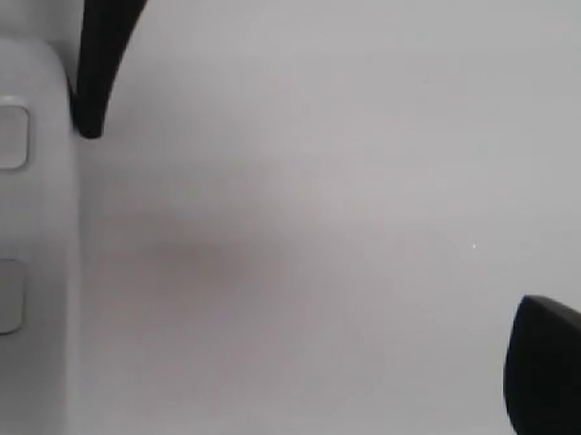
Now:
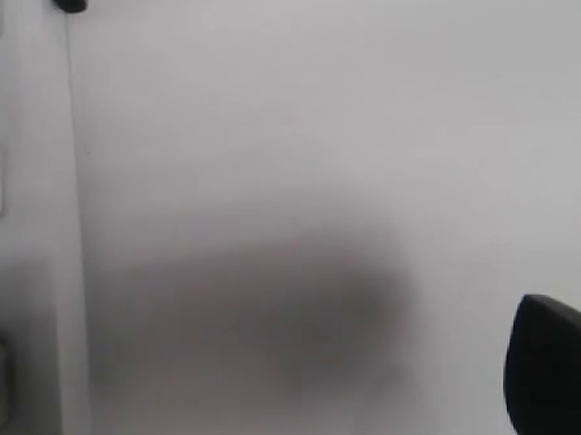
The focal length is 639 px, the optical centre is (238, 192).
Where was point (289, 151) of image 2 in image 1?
[261, 273]
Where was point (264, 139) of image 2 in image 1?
[241, 260]
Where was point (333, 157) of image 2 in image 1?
[298, 282]
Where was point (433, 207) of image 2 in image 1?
[377, 332]
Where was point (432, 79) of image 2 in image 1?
[382, 222]
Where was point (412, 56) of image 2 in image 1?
[368, 200]
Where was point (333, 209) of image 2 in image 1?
[295, 328]
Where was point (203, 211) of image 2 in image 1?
[184, 321]
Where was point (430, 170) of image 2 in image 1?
[376, 300]
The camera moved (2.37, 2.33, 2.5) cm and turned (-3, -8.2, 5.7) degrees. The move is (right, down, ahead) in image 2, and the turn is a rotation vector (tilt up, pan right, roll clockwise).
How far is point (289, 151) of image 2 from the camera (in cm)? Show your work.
Same point in image 1: (261, 273)
Lens distortion: small
With the camera's turn undone = (261, 273) rotated by (3, 8.2, -5.7) degrees = (360, 233)
Parallax in y = 233 - 151 = 82 px
Pixels from centre = 233 - 192 = 41 px
Depth = (focal length * move down - pixels from centre * move ahead) / parallax = (639 * 2.33 - 41 * 2.5) / 82 = (1488.87 - 102.5) / 82 = 1386.37 / 82 = 16.9 cm
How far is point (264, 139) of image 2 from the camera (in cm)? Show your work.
Same point in image 1: (241, 260)
Lens distortion: small
With the camera's turn undone = (241, 260) rotated by (3, 8.2, -5.7) degrees = (338, 222)
Parallax in y = 222 - 139 = 83 px
Pixels from centre = 222 - 192 = 30 px
Depth = (focal length * move down - pixels from centre * move ahead) / parallax = (639 * 2.33 - 30 * 2.5) / 83 = (1488.87 - 75) / 83 = 1413.87 / 83 = 17.0 cm
